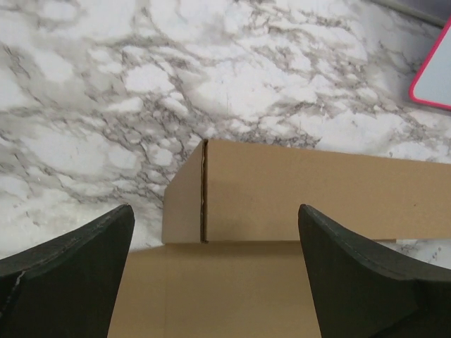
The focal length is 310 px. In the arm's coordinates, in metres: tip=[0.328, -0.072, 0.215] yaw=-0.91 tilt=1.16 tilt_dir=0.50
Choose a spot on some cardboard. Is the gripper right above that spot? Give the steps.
Cardboard: at (242, 184)
Spot straight below the gripper: (199, 217)
Offset right in the image ≈ 0.025 m
Offset up in the image ≈ 0.020 m
Image right, in the arm's axes = (cos(yaw), sin(yaw)) = (cos(-0.91), sin(-0.91)) = (0.614, -0.790)
Image up, in the arm's axes = (-sin(yaw), cos(yaw)) = (0.790, 0.614)
Move = offset right * image right + offset up * image up = 0.025 * (0.614, -0.790) + 0.020 * (0.790, 0.614) = (0.031, -0.007) m
New position = tip + move = (0.328, -0.072) + (0.031, -0.007) = (0.359, -0.079) m
Length of the move = sqrt(0.031^2 + (-0.007)^2) = 0.032 m
Lined up (within 0.02 m)? 0.032 >= 0.02, so no
